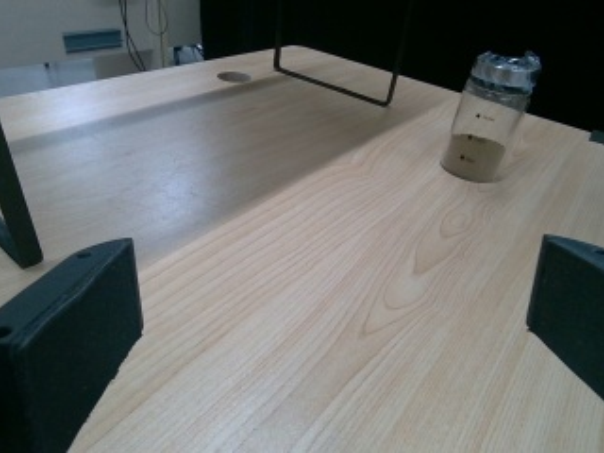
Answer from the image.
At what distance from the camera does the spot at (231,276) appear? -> 286 mm
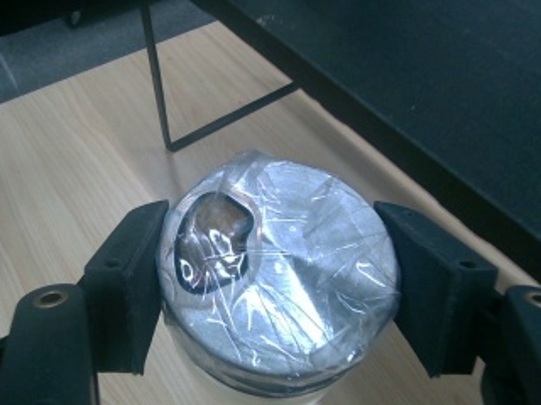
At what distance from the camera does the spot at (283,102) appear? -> 554 mm
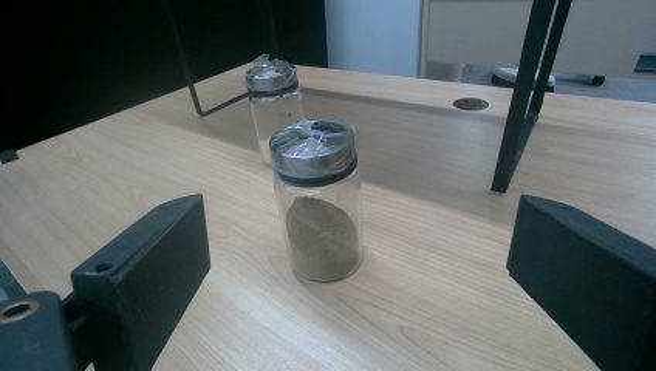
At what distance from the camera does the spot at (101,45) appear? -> 931 mm
